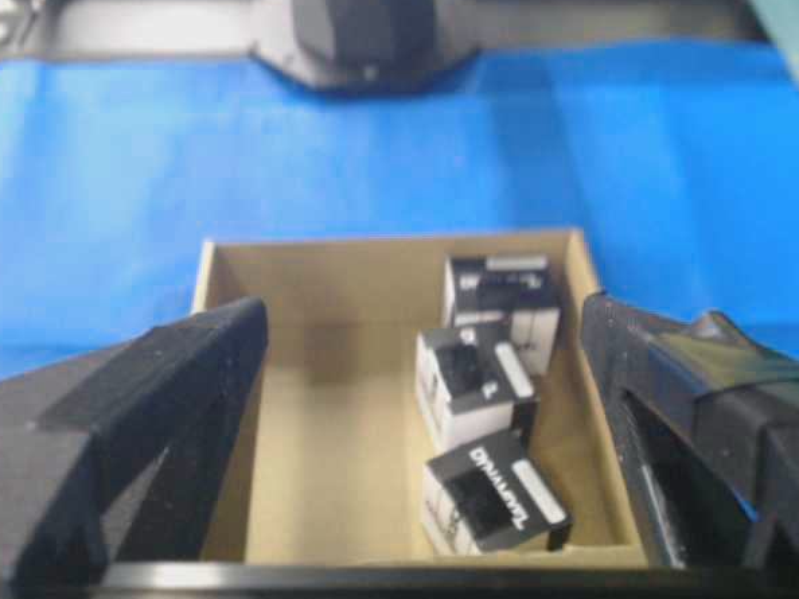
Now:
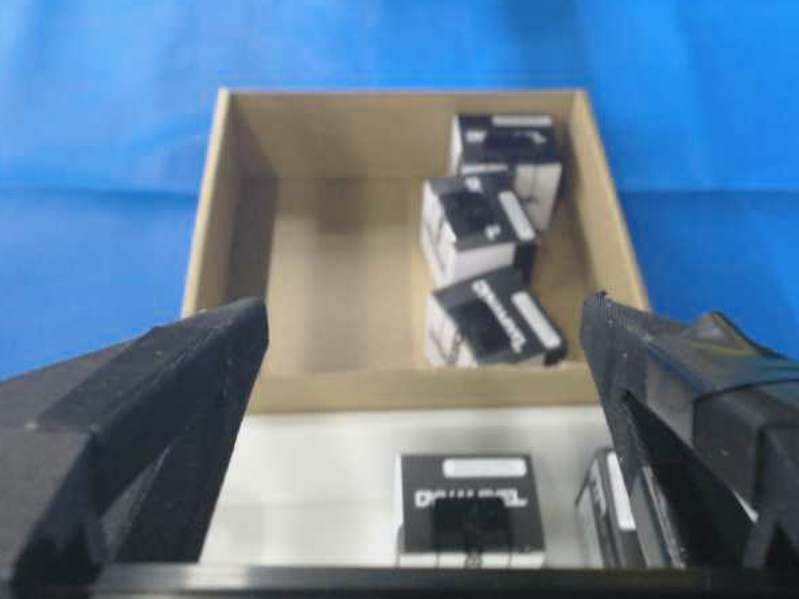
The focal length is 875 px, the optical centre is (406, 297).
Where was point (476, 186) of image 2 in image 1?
[471, 339]
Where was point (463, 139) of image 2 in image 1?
[456, 286]
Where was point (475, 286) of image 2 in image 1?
[473, 453]
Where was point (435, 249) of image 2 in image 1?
[430, 406]
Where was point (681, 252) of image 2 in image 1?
hidden
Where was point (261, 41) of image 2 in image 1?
[249, 177]
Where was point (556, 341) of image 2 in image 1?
[560, 515]
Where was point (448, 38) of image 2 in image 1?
[439, 167]
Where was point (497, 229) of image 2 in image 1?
[493, 387]
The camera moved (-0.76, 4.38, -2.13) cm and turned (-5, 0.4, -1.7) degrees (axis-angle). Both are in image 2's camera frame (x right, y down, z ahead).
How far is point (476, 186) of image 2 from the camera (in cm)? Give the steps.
In image 1: (471, 339)
Lens distortion: small
With the camera's turn undone = (471, 339) rotated by (5, -0.4, 1.7) degrees = (465, 264)
Shift in y = 264 - 186 = 78 px
Pixels from centre = 264 - 297 = -33 px
Depth = (focal length × move down - pixels from centre × move ahead) / shift = (875 × 4.38 - (-33) × (-2.13)) / 78 = (3832.5 - 70.29) / 78 = 3762.21 / 78 = 48.2 cm
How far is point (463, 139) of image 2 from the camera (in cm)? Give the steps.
In image 1: (456, 286)
Lens distortion: small
With the camera's turn undone = (456, 286) rotated by (5, -0.4, 1.7) degrees = (452, 211)
Shift in y = 211 - 139 = 72 px
Pixels from centre = 211 - 297 = -86 px
Depth = (focal length × move down - pixels from centre × move ahead) / shift = (875 × 4.38 - (-86) × (-2.13)) / 72 = (3832.5 - 183.18) / 72 = 3649.32 / 72 = 50.7 cm
